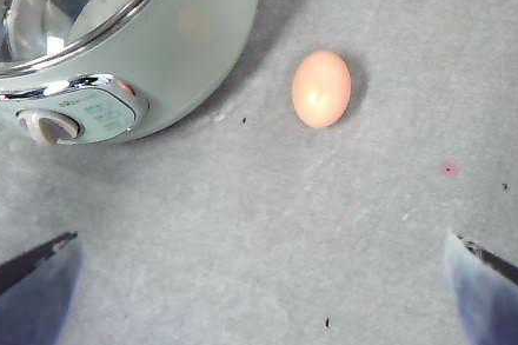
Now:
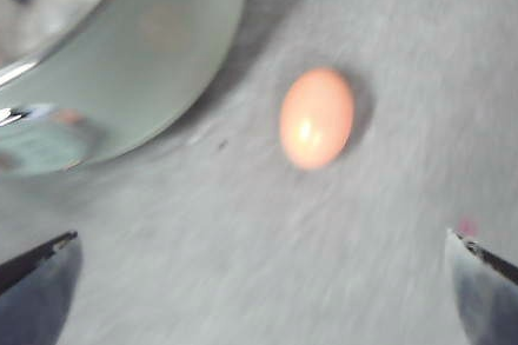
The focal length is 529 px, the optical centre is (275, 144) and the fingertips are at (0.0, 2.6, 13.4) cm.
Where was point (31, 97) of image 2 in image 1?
[91, 68]
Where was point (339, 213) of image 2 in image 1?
[344, 165]
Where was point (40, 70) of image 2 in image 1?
[99, 45]
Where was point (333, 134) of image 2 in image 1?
[335, 99]
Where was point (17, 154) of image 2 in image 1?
[80, 119]
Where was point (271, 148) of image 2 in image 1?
[285, 119]
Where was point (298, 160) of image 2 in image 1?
[308, 122]
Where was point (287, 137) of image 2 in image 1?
[298, 105]
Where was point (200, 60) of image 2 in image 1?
[225, 47]
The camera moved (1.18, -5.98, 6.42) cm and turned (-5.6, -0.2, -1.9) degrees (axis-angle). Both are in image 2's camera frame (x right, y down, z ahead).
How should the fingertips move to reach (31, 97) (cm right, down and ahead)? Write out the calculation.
Match in image 1: (91, 68)
Lens distortion: small
With the camera's turn undone = (91, 68) rotated by (5.6, 0.2, 1.9) degrees = (93, 8)
Disparity in y = 8 - 97 = -89 px
Pixels from centre = 8 - 144 = -136 px
Depth = (focal length × move down - pixels from centre × move ahead) / disparity = (529 × (-5.98) - (-136) × 6.42) / (-89) = (-3163.42 - (-873.12)) / (-89) = -2290.3 / (-89) = 25.7 cm
Right of the camera = (x - centre x) × depth / focal length = (31 - 275) × 25.7 / 529 = -11.9 cm
Down from the camera = (y - centre y) × depth / focal length = (97 - 144) × 25.7 / 529 = -2.3 cm
From the fingertips = (right, down, depth) - fingertips = (-11.9, -2.3, 25.7) - (0.0, 2.6, 13.4) = (-11.9, -4.9, 12.3) cm
Between the fingers? no
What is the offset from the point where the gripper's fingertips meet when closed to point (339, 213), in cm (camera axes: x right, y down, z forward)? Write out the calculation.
Match in image 1: (344, 165)
Lens distortion: small
With the camera's turn undone = (344, 165) rotated by (5.6, 0.2, 1.9) degrees = (346, 116)
Disparity in y = 116 - 213 = -97 px
Pixels from centre = 116 - 144 = -28 px
Depth = (focal length × move down - pixels from centre × move ahead) / disparity = (529 × (-5.98) - (-28) × 6.42) / (-97) = (-3163.42 - (-179.76)) / (-97) = -2983.66 / (-97) = 30.8 cm
Right of the camera = (x - centre x) × depth / focal length = (339 - 275) × 30.8 / 529 = 3.7 cm
Down from the camera = (y - centre y) × depth / focal length = (213 - 144) × 30.8 / 529 = 4.0 cm
From the fingertips = (right, down, depth) - fingertips = (3.7, 4.0, 30.8) - (0.0, 2.6, 13.4) = (3.7, 1.4, 17.4) cm
Between the fingers? no
